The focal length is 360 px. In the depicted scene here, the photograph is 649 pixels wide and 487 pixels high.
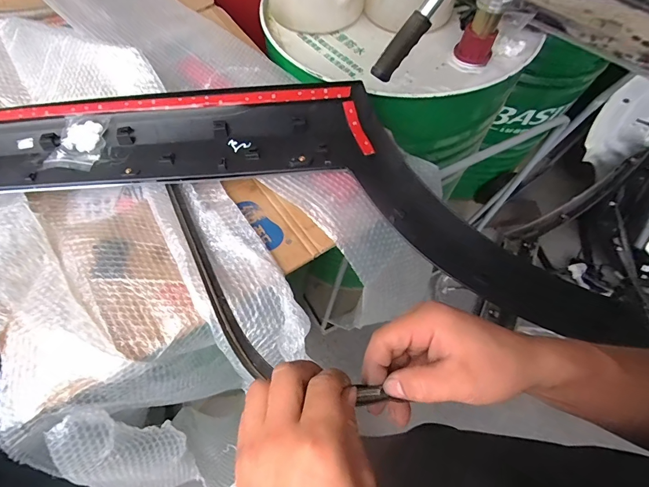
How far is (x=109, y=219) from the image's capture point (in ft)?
1.691

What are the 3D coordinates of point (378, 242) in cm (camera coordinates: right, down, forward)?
(7.7, -0.2, 56.0)

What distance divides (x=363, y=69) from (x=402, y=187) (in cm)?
29.3

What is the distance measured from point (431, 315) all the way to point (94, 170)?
52.7 centimetres

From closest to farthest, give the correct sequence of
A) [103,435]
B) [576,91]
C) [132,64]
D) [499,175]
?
1. [103,435]
2. [132,64]
3. [576,91]
4. [499,175]

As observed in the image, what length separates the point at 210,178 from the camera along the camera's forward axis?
1.785 feet

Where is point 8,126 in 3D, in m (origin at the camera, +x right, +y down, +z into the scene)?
(-0.514, -0.191, 0.540)

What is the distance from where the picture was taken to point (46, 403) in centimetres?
39.2

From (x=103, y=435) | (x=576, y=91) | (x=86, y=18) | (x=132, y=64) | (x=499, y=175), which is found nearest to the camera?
(x=103, y=435)

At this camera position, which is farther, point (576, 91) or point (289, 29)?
point (576, 91)

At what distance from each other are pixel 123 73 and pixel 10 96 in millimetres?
227

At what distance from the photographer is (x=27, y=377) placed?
0.392 metres

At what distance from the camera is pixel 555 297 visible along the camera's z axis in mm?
493

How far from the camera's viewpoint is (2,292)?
0.424m

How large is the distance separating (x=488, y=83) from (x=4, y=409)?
2.842ft

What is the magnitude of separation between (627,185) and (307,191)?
1471 millimetres

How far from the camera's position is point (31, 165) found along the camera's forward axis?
52.6cm

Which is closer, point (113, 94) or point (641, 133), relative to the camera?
point (113, 94)

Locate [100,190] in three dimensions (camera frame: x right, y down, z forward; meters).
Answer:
(-0.360, -0.085, 0.549)

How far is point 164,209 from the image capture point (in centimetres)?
52.7

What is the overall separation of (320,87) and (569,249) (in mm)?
1563

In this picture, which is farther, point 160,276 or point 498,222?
point 498,222

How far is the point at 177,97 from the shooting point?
56.8cm
